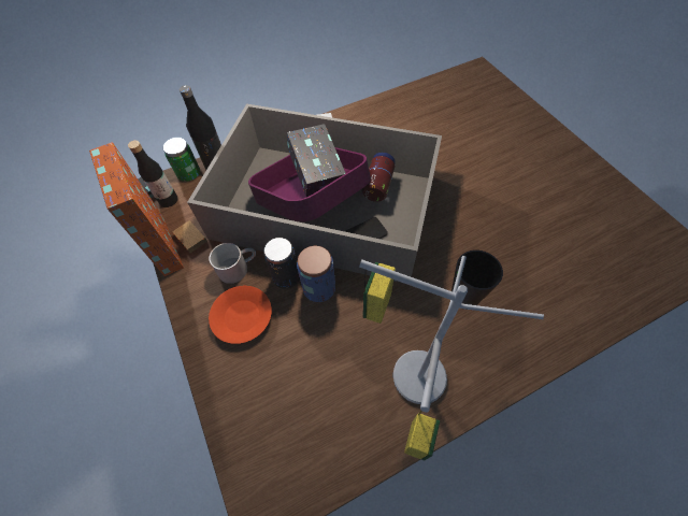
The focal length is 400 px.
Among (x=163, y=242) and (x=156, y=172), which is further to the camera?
(x=156, y=172)

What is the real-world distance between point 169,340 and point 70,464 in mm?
596

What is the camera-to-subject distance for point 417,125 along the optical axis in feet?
4.643

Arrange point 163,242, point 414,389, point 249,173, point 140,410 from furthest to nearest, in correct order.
point 140,410, point 249,173, point 163,242, point 414,389

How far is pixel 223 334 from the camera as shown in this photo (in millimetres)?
1014

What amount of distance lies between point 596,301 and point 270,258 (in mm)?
846

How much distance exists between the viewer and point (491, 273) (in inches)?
30.05

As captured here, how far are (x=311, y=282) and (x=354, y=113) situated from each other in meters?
0.768

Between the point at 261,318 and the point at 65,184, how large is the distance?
6.925ft

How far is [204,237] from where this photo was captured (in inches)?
45.89

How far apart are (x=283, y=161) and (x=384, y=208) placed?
341 mm

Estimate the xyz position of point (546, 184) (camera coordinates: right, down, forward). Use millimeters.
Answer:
(634, -230, 1259)

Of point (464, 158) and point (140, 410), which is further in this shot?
point (140, 410)

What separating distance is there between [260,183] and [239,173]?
0.352 ft

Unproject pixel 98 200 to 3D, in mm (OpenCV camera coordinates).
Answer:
(-1438, -337, 2356)

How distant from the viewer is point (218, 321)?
103.7 cm

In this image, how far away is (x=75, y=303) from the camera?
2.009 m

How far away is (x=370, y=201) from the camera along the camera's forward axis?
4.066ft

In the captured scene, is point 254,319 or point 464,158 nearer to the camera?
point 254,319

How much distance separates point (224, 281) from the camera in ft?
3.615

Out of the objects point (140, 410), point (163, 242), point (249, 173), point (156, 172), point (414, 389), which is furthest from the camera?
point (140, 410)

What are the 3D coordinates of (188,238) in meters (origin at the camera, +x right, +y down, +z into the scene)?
(-0.449, -0.058, 1.165)

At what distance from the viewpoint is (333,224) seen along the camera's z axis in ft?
3.932
